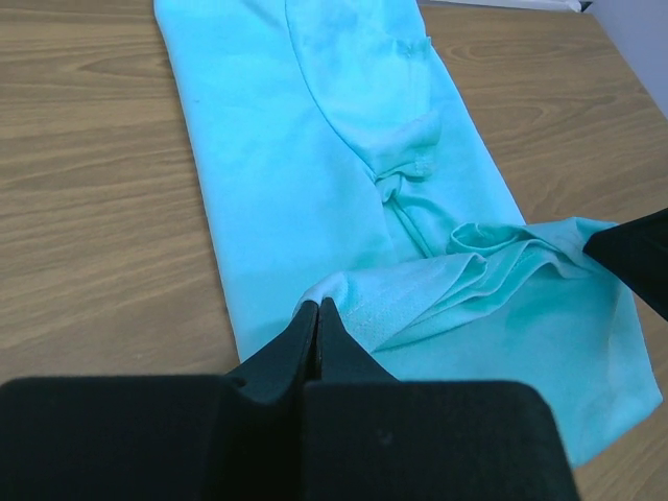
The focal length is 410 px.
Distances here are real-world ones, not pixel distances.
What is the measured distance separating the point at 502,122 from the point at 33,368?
1.249 feet

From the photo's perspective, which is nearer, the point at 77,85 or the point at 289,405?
the point at 289,405

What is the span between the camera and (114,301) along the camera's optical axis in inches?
7.96

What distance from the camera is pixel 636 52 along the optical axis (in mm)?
521

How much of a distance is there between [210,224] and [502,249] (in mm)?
163

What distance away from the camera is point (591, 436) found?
22.3cm

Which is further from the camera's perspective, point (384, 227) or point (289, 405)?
point (384, 227)

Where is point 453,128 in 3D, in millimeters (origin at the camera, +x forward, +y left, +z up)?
(318, -91, 99)

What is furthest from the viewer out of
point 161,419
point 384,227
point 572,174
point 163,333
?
point 572,174

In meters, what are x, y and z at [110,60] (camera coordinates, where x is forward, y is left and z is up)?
(0.253, 0.142, 0.122)

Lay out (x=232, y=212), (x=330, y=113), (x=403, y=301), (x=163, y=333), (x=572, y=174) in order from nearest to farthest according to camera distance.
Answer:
1. (x=403, y=301)
2. (x=163, y=333)
3. (x=232, y=212)
4. (x=330, y=113)
5. (x=572, y=174)

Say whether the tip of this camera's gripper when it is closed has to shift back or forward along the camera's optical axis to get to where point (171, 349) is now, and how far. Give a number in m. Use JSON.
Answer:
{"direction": "forward", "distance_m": 0.054}

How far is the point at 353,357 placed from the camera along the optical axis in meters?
0.090

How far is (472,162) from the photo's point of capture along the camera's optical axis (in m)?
0.309

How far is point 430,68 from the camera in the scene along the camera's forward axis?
33.9cm

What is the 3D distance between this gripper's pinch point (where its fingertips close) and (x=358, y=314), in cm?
2.5

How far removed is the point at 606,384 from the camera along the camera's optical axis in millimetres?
231

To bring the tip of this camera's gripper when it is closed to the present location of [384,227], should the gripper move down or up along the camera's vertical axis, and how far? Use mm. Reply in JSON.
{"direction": "up", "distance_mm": 36}

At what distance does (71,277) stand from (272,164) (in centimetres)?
12.4

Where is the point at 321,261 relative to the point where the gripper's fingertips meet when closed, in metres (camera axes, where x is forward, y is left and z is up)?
(0.086, 0.002, 0.015)

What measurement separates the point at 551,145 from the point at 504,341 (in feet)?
0.783

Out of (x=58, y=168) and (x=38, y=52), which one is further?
(x=38, y=52)

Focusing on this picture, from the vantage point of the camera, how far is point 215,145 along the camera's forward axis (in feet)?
0.797

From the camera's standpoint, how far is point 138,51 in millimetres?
262

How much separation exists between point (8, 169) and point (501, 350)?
28.0 cm

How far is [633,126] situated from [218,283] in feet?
1.566

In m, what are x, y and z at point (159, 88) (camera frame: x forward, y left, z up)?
(0.257, 0.113, 0.106)
